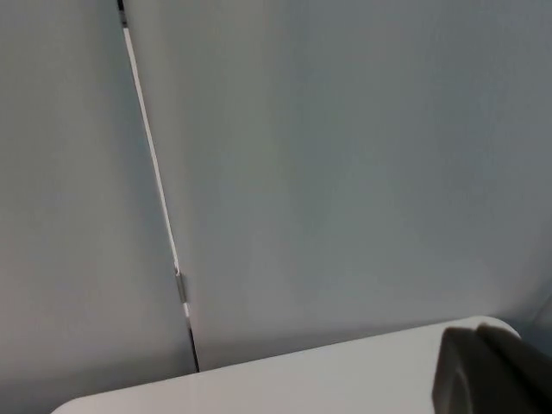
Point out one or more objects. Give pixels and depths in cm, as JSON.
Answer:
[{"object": "wall", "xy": [345, 172], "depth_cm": 43.0}]

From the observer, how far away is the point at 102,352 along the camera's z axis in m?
0.54

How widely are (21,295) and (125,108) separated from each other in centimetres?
21.4

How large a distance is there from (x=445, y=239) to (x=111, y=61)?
34.0 centimetres

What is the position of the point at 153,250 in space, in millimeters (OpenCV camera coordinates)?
(-105, 25, 454)

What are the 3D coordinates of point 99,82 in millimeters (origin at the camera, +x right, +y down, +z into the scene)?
(-114, -91, 345)

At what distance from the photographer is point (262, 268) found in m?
0.49

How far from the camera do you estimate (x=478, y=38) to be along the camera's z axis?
37.2 cm

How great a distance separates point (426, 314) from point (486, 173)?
0.20m

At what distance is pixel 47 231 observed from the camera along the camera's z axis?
419mm

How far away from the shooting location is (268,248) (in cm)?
47.5

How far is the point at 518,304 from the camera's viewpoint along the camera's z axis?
1.988 ft

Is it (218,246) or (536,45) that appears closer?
(536,45)

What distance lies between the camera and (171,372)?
58.8 centimetres

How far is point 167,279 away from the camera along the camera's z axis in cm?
48.3

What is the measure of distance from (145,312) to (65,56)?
0.26 m

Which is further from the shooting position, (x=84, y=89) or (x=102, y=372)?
(x=102, y=372)

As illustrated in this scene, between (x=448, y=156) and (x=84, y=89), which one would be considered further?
(x=448, y=156)
